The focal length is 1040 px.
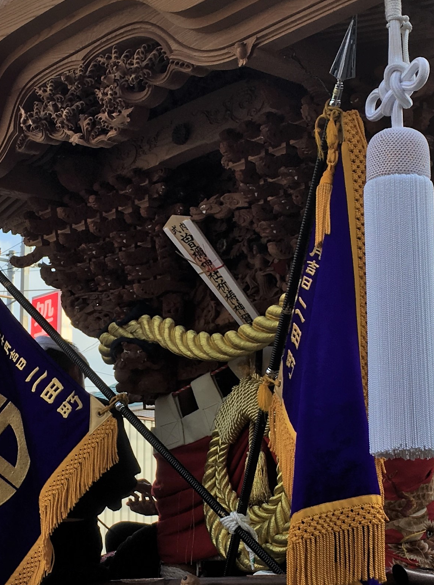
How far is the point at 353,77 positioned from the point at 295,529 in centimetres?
131

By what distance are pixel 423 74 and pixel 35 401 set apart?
2096mm

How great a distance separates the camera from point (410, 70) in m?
2.53

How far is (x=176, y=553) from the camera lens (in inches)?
166

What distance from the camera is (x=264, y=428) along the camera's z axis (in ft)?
11.1

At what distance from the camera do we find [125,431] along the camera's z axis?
4088 millimetres

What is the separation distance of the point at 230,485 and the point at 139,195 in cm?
116

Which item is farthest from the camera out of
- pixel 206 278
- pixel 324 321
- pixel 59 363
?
pixel 59 363

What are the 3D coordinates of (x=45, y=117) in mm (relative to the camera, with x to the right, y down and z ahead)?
(-619, -632, 3726)

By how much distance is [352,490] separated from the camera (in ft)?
8.65

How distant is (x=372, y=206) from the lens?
2.49 meters

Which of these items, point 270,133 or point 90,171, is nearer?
point 270,133

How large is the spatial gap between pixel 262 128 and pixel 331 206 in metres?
0.53

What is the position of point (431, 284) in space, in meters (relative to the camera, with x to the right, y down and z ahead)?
(0.50, -0.02, 2.42)

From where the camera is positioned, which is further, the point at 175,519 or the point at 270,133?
the point at 175,519

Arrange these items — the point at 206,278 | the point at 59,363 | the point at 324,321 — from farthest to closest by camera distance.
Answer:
the point at 59,363, the point at 206,278, the point at 324,321

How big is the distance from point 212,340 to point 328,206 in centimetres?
105

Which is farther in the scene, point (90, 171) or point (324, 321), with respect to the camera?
point (90, 171)

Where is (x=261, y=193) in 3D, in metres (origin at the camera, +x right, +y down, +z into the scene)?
(0.15, -0.33, 3.46)

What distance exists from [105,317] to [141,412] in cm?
839

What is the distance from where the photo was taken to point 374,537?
258 centimetres

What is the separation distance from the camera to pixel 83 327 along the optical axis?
4.53m

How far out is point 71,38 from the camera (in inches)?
143
